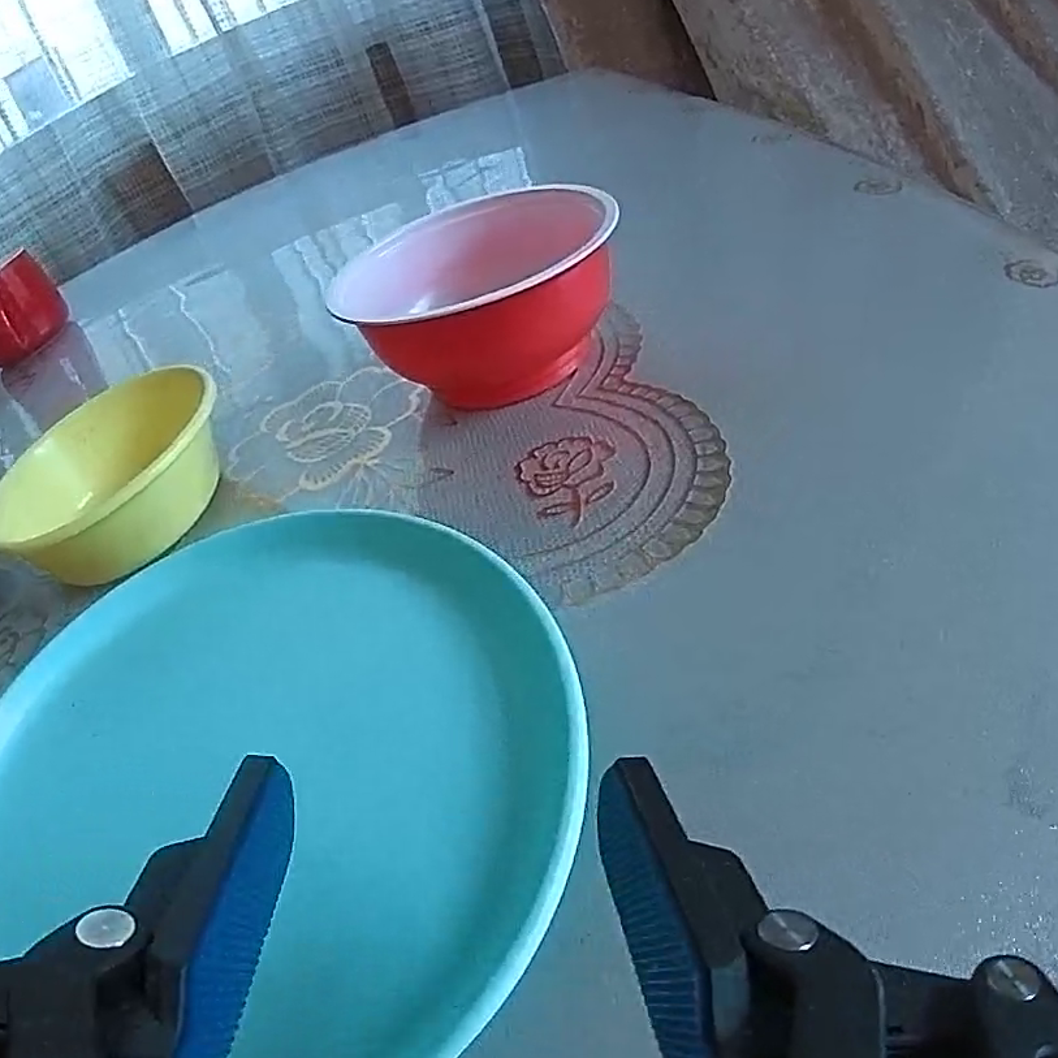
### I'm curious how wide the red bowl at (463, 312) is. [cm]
The red bowl at (463, 312): about 8.8 centimetres.

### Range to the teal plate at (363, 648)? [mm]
About 226 millimetres from the camera.

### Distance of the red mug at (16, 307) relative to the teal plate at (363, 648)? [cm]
Looks like 56.9 centimetres.

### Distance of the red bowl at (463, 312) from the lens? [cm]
24.7 centimetres from the camera.

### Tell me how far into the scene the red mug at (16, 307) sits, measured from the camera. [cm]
It's about 60.1 centimetres away.

